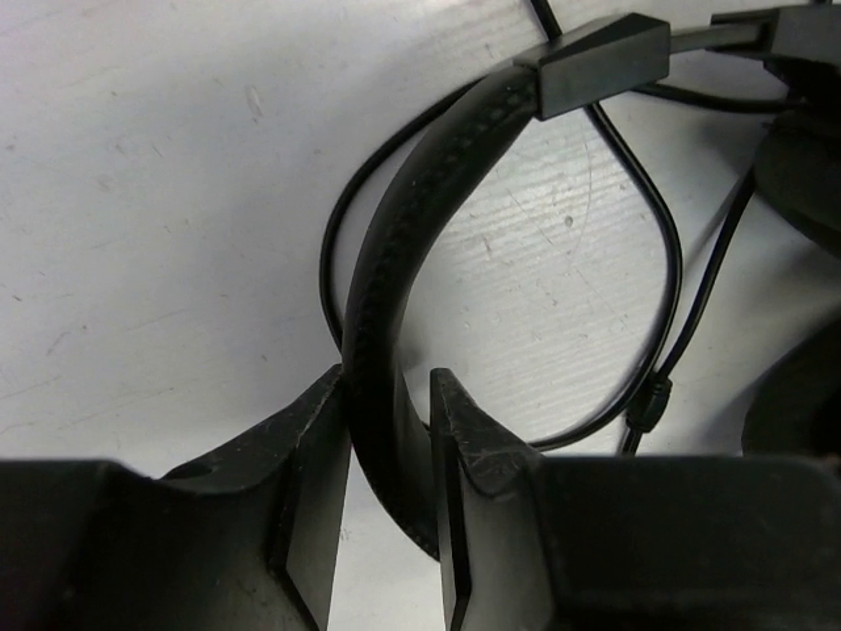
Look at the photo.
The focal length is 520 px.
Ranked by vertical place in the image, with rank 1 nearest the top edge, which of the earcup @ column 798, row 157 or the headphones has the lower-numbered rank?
the headphones

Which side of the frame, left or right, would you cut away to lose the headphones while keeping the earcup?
left

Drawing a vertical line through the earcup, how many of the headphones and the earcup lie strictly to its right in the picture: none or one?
none

